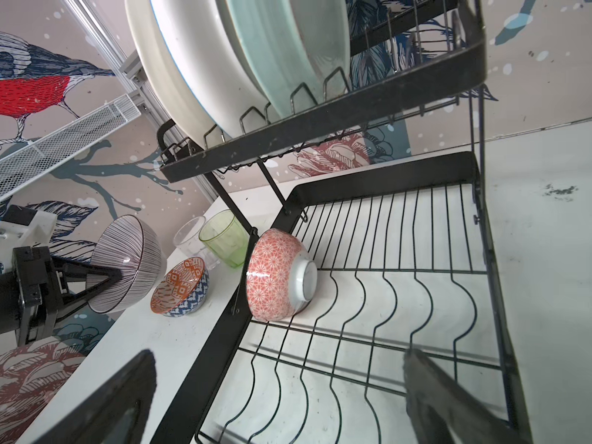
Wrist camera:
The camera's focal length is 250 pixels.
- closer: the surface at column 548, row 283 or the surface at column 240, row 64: The surface at column 240, row 64
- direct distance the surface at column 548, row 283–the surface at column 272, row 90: 12 in
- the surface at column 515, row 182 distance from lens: 14 in
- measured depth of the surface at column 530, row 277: 11 in
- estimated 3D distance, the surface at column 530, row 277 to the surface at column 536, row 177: 6 in
